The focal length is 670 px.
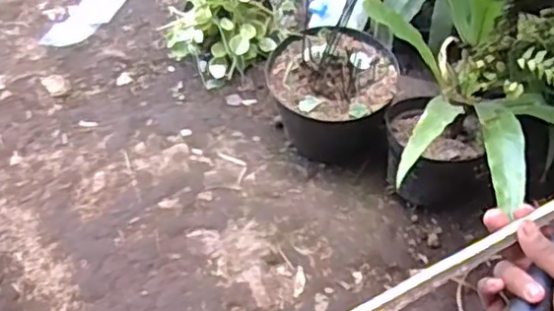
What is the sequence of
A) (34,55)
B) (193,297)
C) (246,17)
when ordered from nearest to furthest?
1. (193,297)
2. (246,17)
3. (34,55)

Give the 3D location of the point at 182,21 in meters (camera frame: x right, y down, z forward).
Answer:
(-0.180, -0.258, 1.298)

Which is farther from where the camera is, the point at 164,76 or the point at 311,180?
the point at 164,76

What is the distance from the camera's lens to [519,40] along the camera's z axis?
0.84 metres

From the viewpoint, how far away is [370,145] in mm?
1188

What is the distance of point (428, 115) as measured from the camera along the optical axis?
0.90m

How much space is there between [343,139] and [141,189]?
371mm

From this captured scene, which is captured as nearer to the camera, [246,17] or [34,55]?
[246,17]

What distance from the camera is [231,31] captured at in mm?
1327

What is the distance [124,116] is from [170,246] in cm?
31.4

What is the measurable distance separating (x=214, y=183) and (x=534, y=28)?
2.016 ft

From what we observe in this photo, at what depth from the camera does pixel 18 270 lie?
112.4 centimetres

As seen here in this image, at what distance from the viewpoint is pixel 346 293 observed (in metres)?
1.08

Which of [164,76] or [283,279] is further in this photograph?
[164,76]

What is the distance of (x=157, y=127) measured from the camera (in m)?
1.29

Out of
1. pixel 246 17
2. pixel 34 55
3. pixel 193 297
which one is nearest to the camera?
pixel 193 297

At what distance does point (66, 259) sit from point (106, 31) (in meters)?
0.58

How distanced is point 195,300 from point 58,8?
829 millimetres

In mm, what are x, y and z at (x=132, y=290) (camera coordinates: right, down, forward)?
(-230, 217, 1094)

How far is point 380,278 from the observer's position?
43.24 inches

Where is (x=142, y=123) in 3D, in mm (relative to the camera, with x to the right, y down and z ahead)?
(-257, -61, 1303)

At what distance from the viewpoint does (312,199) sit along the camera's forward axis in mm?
1181

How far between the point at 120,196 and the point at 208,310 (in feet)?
0.92
